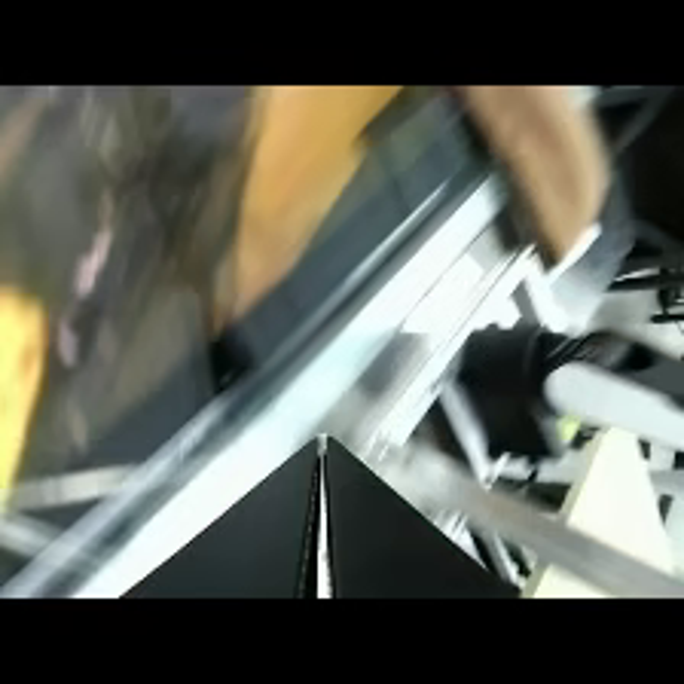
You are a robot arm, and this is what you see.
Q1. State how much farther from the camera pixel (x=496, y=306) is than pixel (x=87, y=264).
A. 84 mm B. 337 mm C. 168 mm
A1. B

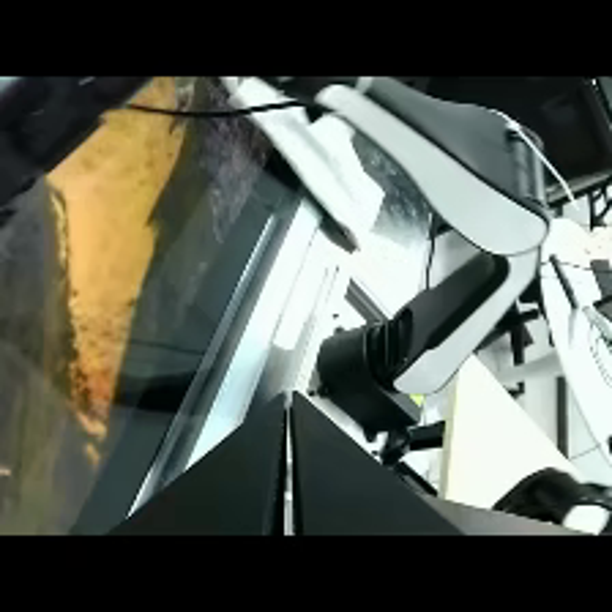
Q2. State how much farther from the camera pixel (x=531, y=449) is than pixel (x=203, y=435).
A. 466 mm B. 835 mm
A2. A

